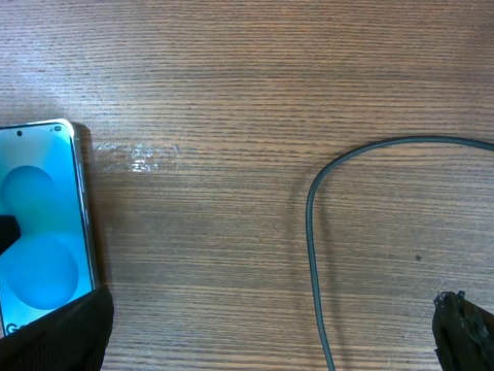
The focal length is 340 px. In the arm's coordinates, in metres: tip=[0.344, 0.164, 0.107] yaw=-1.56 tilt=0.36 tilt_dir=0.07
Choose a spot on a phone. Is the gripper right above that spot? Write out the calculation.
Phone: pixel (26, 155)
Spot straight below the gripper: (279, 227)
Gap right in the image ≈ -0.159 m
Gap up in the image ≈ 0.046 m
Image right, in the arm's axes = (cos(yaw), sin(yaw)) = (cos(-1.56), sin(-1.56)) = (0.011, -1.000)
Image up, in the arm's axes = (-sin(yaw), cos(yaw)) = (1.000, 0.011)
Move = gap right × image right + gap up × image up = -0.159 × (0.011, -1.000) + 0.046 × (1.000, 0.011) = (0.044, 0.160) m
Target = tip + move = (0.344, 0.164) + (0.044, 0.160) = (0.388, 0.324) m
Distance to move = √(0.044² + 0.160²) = 0.166 m
Lined up (within 0.02 m)? 0.166 ≥ 0.02, so no
